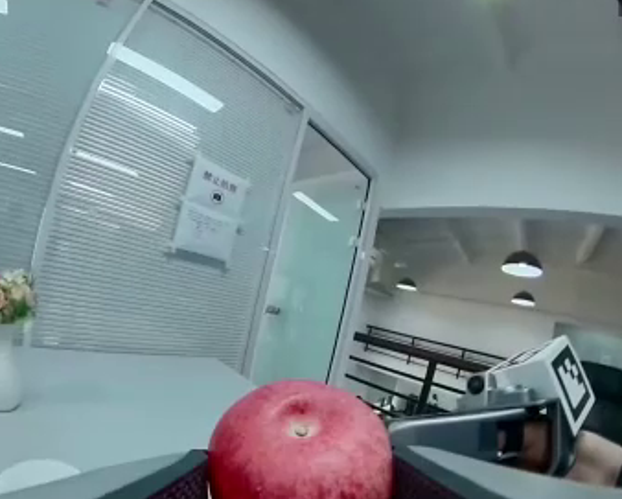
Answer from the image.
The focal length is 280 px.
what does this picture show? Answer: it shows a red apple close up at a gripper in an office-like room with glass walls and a pale table.
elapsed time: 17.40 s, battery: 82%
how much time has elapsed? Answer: 17.40 s
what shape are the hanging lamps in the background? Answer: like domes
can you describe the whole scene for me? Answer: a red apple is right up close at the bottom of the view, between the gripper's fingers, with a pale table behind it. a white vase of flowers sits at the left, and there are glass walls with blinds and a paper sign behind the table. on the right, another device with a black and white square marker is in view, with railings and hanging lamps further back.
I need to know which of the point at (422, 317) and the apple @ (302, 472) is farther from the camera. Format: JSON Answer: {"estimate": "point at (422, 317)"}
